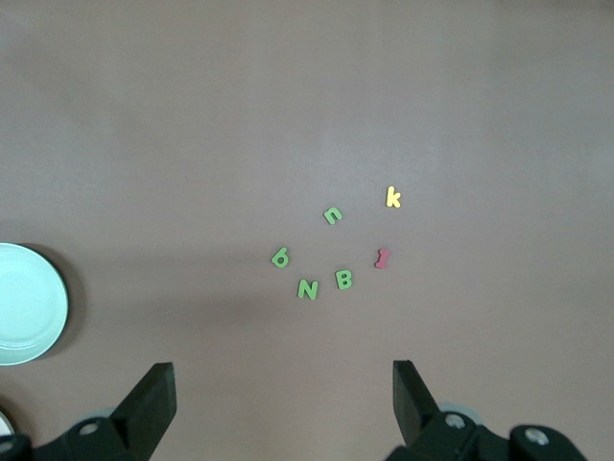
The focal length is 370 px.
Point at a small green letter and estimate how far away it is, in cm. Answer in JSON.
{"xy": [280, 259], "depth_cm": 62.2}
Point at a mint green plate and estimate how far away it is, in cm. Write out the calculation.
Pixel: (33, 290)
Endpoints: (34, 252), (34, 358)
Size in the image = 358 - 252 = 106 px
Actual size ≈ 17.5 cm
Distance from the camera = focal length * actual size / size in the image = 370 * 17.5 / 106 = 61.1 cm
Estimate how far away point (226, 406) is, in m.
0.641
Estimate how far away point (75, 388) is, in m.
0.629
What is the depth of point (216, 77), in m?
0.600
